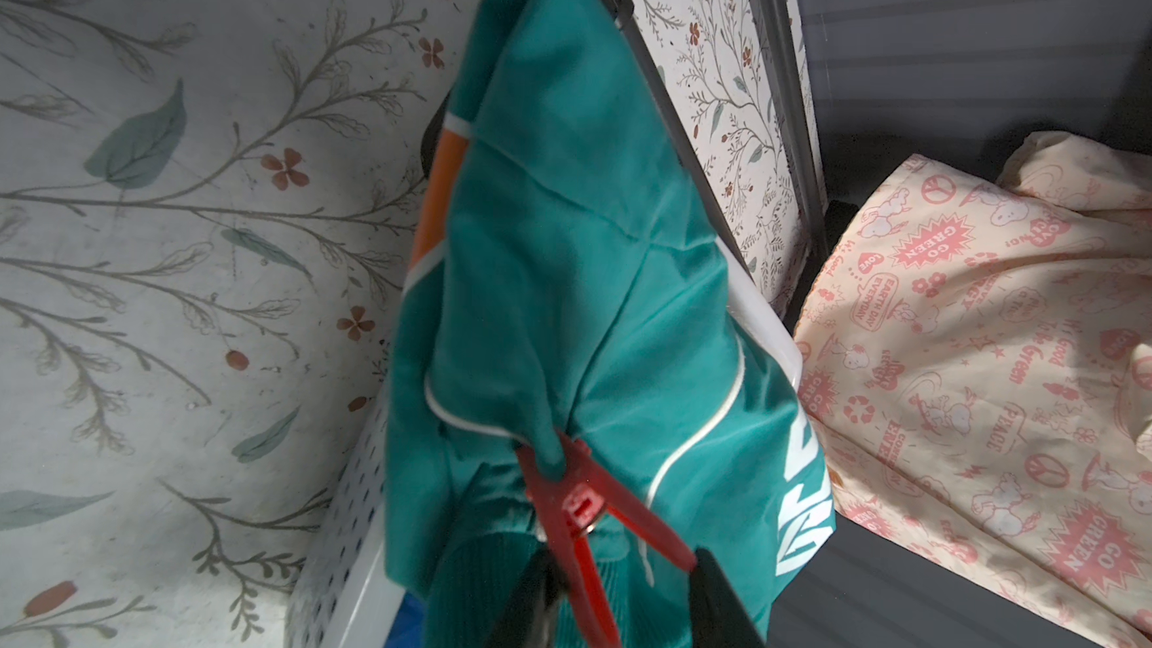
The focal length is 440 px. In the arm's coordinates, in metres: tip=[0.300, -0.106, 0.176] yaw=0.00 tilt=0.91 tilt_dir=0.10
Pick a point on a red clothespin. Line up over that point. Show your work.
Red clothespin: pixel (568, 503)
Spot straight below the gripper: (533, 508)
Error right in the image ≈ -0.005 m, ignoring height (the point only appears right of the landing spot because of the viewpoint)
Error up in the image ≈ 0.016 m
Image right, in the arm's axes = (cos(yaw), sin(yaw)) = (cos(0.00), sin(0.00)) = (1.000, 0.000)
Image up, in the arm's axes = (-sin(yaw), cos(yaw)) = (0.000, 1.000)
Move = error right * image right + error up * image up = -0.005 * (1.000, 0.000) + 0.016 * (0.000, 1.000) = (-0.005, 0.016) m
Goal = tip + move = (0.300, -0.106) + (-0.005, 0.016) = (0.295, -0.090) m
Length of the move = sqrt((-0.005)^2 + 0.016^2) = 0.017 m
Lined up to begin with (within 0.02 m)? 0.017 < 0.02, so yes
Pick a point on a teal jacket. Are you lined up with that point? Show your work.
Teal jacket: pixel (568, 323)
Spot straight below the gripper: (533, 508)
Error right in the image ≈ 0.012 m
Error up in the image ≈ 0.044 m
Image right, in the arm's axes = (cos(yaw), sin(yaw)) = (cos(0.00), sin(0.00)) = (1.000, 0.000)
Image up, in the arm's axes = (-sin(yaw), cos(yaw)) = (0.000, 1.000)
Move = error right * image right + error up * image up = 0.012 * (1.000, 0.000) + 0.044 * (0.000, 1.000) = (0.012, 0.044) m
Goal = tip + move = (0.300, -0.106) + (0.012, 0.044) = (0.312, -0.062) m
Length of the move = sqrt(0.012^2 + 0.044^2) = 0.046 m
Lined up (within 0.02 m)? 0.046 >= 0.02, so no
